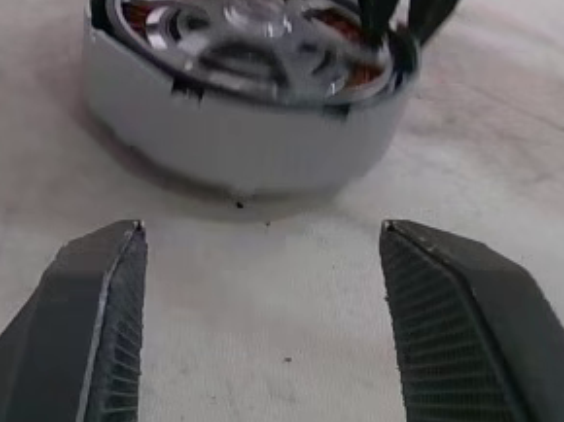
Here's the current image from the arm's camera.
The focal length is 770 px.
Measured from the camera, the closer of pixel (107, 35) and pixel (72, 80) is pixel (107, 35).
Seen from the camera, the motor housing @ (240, 102) lies at a depth of 18 cm.
Checking pixel (395, 0) against pixel (232, 343), the farther from the camera turns out to be pixel (395, 0).
The scene depth at pixel (109, 298) is 8 cm.
Pixel (426, 133) appears at a camera distance of 25 cm.
A straight line from pixel (426, 133) to pixel (185, 356) would be 12 cm long.
